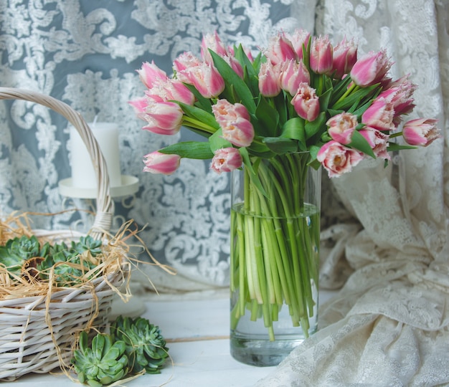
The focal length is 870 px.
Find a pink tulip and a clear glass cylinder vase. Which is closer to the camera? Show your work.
Pink tulip: at (338, 158), depth: about 91.5 cm
Clear glass cylinder vase: at (273, 257), depth: about 103.7 cm
Comparison: 91.5 < 103.7
Closer to the camera: pink tulip
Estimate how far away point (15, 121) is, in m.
1.272
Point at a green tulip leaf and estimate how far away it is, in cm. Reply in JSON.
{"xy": [234, 82], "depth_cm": 97.8}
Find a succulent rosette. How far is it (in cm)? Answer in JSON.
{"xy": [140, 344], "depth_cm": 105.4}
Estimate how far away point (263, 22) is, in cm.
127.0
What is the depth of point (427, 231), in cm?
124.7
